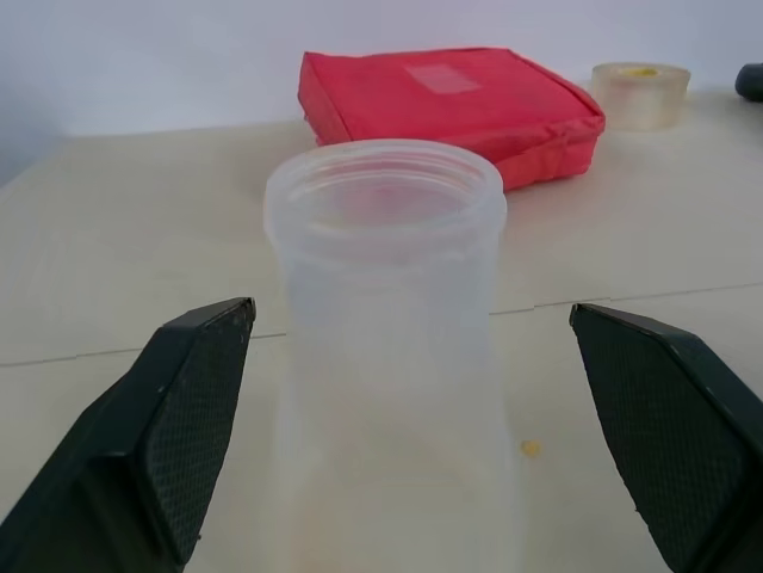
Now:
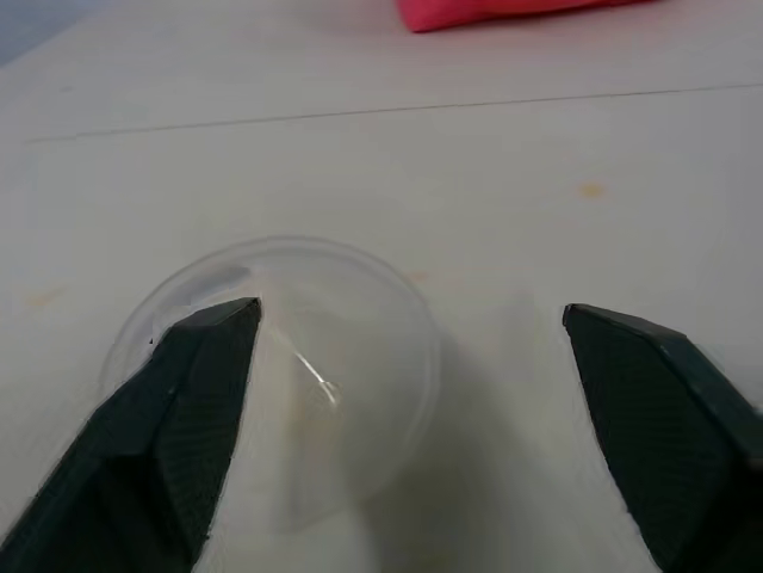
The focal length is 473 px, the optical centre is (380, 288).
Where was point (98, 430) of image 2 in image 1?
on the gripper
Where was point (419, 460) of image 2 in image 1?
out of view
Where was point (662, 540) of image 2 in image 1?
on the gripper
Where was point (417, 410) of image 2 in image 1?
out of view
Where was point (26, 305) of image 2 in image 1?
out of view
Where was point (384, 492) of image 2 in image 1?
out of view
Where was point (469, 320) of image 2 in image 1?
out of view
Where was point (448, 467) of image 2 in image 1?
out of view
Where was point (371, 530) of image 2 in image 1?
out of view
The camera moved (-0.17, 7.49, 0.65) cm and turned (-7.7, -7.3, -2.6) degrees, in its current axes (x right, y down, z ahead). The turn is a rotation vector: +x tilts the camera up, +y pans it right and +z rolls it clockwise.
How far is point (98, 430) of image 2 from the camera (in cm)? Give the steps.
Same point in image 1: it moves with the camera, so can't triangulate
Depth by eye ≈ 5.9 cm
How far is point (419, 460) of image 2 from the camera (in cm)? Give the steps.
Same point in image 1: out of view, so can't triangulate
Depth by eye ≈ 11.7 cm
